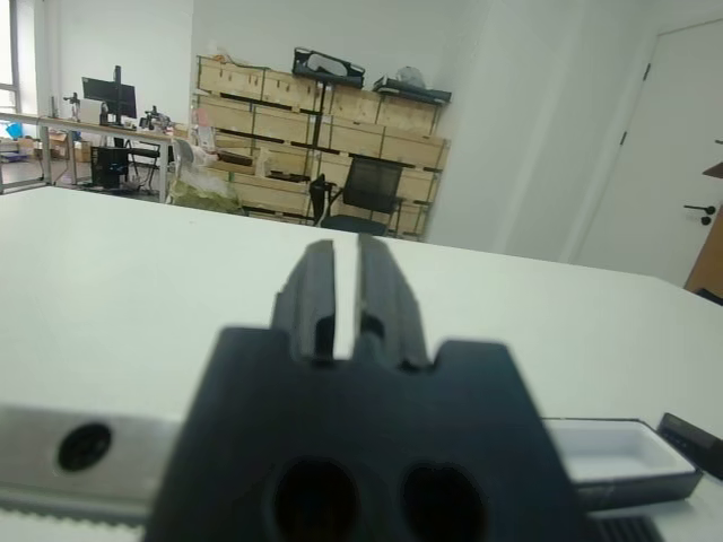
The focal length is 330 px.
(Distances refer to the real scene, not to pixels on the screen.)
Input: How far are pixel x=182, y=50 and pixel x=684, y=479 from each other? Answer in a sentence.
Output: The estimated distance from pixel x=684, y=479 to pixel x=182, y=50 is 4.15 m.
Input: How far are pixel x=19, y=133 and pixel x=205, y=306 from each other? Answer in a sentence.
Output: The estimated distance from pixel x=205, y=306 to pixel x=19, y=133 is 4.97 m.
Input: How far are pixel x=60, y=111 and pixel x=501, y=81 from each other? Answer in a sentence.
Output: The estimated distance from pixel x=501, y=81 to pixel x=60, y=111 is 4.11 m.
